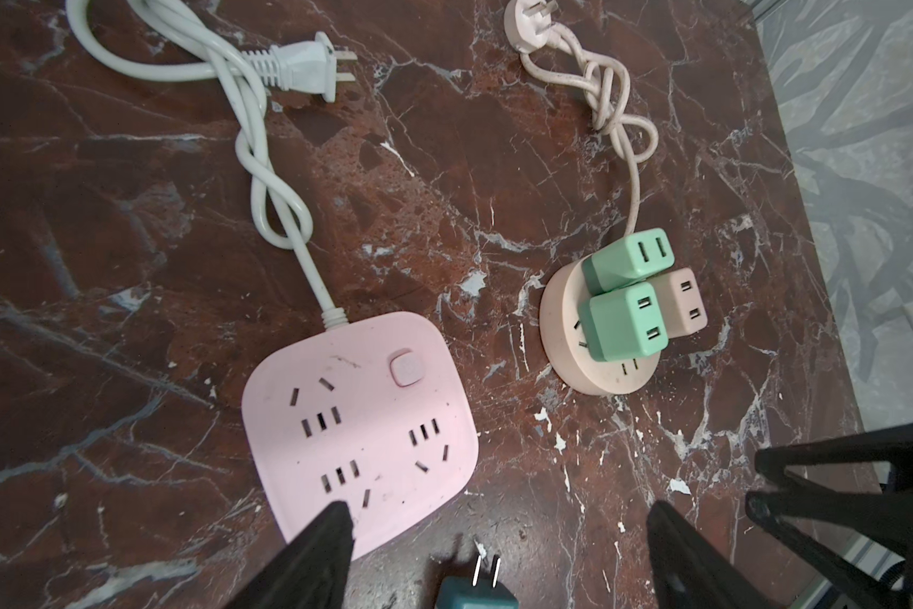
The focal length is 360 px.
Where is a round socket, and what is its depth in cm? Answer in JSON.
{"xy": [595, 378], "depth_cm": 24.9}
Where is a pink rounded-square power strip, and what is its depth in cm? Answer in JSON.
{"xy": [357, 438], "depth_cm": 17.1}
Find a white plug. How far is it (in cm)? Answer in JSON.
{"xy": [531, 25], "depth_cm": 28.0}
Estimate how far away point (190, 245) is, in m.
0.18
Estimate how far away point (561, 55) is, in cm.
33.1
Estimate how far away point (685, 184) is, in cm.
39.4
